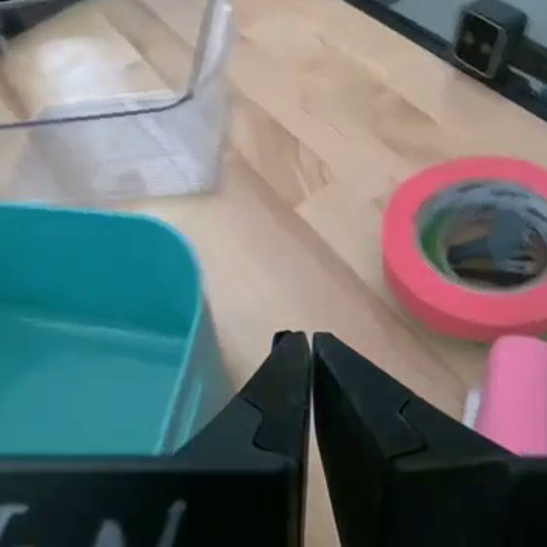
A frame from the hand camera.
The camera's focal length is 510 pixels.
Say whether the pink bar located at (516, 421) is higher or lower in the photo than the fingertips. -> lower
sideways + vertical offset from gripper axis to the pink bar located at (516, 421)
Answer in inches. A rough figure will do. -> 4 in to the right and 3 in down
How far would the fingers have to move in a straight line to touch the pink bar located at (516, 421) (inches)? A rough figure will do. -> 6 in
